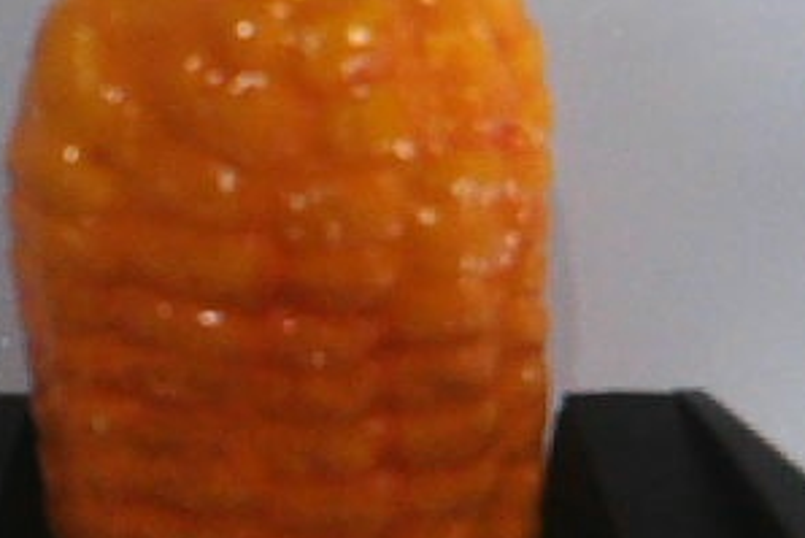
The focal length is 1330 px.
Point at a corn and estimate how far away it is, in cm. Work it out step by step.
Location: (279, 141)
Edge pixels: (28, 332), (544, 332)
Span in pixels = 544 − 28 = 516 px
Real span ≈ 3.9 cm
Distance from the camera = focal length × real span / span in pixels = 1330 × 3.9 / 516 = 10.1 cm
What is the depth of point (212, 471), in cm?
9.5
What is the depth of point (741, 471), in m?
0.095
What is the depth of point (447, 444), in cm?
9.7
